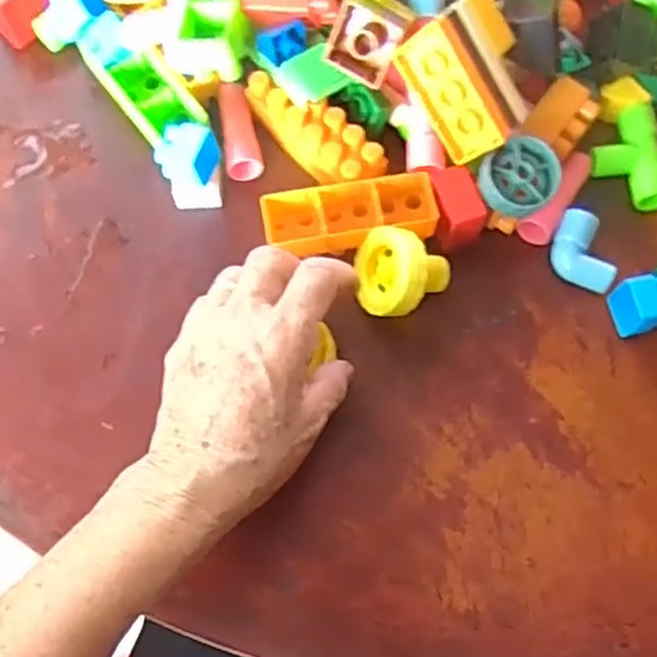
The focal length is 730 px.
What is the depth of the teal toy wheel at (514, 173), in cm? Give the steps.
Edges: (485, 203), (554, 151)
True size ~ 4.5 cm
Size in the image = sqrt((554 - 485)**2 + (203 - 151)**2) = 86 px
Distance = focal length * true size / size in the image = 730 * 4.5 / 86 = 38.2 cm
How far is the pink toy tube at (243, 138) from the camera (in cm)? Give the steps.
Edges: (236, 82), (246, 182)
True size ~ 5.6 cm
Size in the image = sqrt((246 - 236)**2 + (182 - 82)**2) = 100 px
Distance = focal length * true size / size in the image = 730 * 5.6 / 100 = 40.9 cm
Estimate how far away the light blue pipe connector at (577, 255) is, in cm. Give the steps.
Edges: (583, 209), (583, 289)
True size ~ 4.3 cm
Size in the image = 289 - 209 = 80 px
Distance = focal length * true size / size in the image = 730 * 4.3 / 80 = 39.2 cm
